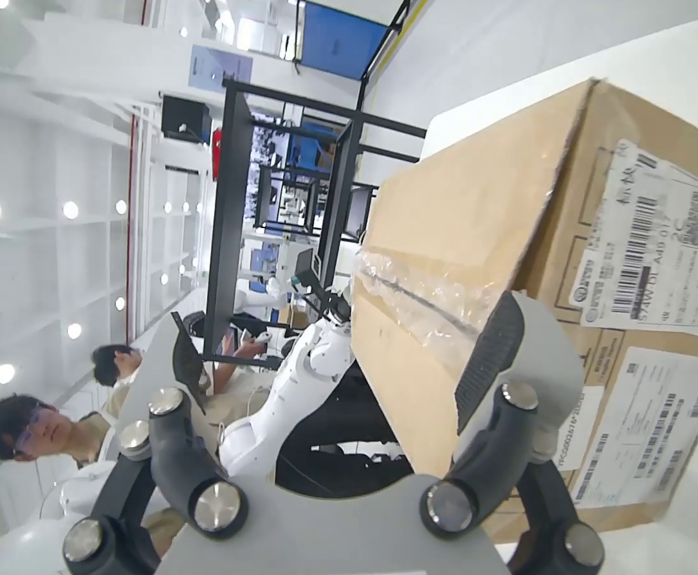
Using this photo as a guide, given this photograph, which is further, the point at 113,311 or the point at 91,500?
the point at 113,311

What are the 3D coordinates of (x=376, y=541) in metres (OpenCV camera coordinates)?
(0.005, 0.044, 0.053)

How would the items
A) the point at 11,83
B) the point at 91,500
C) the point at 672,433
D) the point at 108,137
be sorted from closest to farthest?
1. the point at 672,433
2. the point at 91,500
3. the point at 11,83
4. the point at 108,137

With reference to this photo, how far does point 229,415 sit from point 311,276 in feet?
2.232

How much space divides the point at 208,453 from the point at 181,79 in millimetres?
4557

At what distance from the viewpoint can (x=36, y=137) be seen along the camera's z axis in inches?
131.57

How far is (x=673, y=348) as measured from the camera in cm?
17.1

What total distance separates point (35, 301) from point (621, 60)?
17.177ft

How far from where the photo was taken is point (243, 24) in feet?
14.362

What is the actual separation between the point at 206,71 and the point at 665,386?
4.573 metres

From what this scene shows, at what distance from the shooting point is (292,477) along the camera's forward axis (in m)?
0.877

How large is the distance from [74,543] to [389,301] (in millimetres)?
266

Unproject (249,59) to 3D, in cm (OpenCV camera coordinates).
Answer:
(-120.7, -268.7, 356.9)

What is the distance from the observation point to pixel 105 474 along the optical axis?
52.5cm

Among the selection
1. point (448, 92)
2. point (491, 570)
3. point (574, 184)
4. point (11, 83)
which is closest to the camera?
point (491, 570)

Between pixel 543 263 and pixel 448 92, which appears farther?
pixel 448 92

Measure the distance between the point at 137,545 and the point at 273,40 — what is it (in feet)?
18.424

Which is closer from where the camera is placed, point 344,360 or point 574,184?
point 574,184

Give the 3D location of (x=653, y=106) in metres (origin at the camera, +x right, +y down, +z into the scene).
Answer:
(0.149, -0.088, 0.140)

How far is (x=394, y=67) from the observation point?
3118 millimetres

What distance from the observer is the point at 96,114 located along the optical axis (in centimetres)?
412.7

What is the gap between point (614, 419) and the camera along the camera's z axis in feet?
0.575

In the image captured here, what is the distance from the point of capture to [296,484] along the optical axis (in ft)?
2.858
